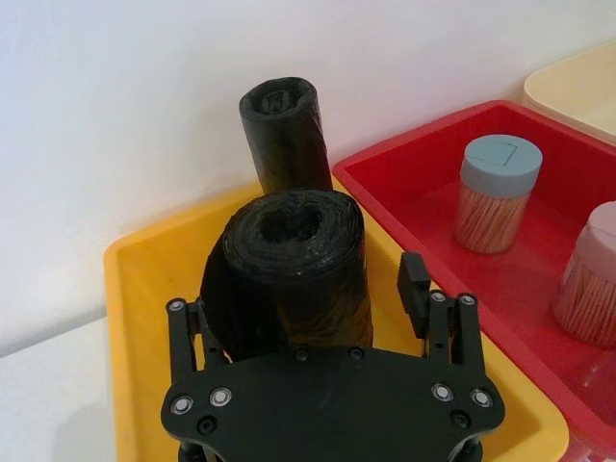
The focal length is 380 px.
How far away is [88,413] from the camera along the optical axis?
25.7 centimetres

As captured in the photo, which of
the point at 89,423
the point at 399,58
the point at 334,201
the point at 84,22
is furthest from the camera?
the point at 399,58

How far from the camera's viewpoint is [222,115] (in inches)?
10.12

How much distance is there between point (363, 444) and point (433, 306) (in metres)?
0.069

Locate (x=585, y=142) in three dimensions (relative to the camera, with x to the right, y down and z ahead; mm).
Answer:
(209, -67, 281)

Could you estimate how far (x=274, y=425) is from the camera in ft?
0.328

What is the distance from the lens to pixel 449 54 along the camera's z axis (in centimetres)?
31.8

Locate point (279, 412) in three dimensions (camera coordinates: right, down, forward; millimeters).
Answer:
(-8, 49, 103)

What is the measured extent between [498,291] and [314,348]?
21.3cm

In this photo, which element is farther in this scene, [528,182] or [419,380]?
[528,182]

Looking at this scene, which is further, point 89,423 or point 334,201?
point 89,423

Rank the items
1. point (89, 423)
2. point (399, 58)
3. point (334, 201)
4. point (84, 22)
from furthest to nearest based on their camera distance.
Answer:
point (399, 58) → point (89, 423) → point (84, 22) → point (334, 201)

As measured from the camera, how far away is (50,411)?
10.19 inches

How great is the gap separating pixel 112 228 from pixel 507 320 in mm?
289

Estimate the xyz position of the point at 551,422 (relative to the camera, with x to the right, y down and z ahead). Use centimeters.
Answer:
(9.8, 7.6, 15.0)

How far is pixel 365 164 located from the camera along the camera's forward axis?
0.315 metres

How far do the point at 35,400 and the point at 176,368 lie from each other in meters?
0.214

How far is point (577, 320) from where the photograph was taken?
23.8cm

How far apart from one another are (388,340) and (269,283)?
0.568 ft

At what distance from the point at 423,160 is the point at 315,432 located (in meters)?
0.289

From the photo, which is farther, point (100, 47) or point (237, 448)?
point (100, 47)

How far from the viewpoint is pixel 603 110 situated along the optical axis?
42.9 centimetres

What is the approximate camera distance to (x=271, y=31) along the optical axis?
0.799 feet
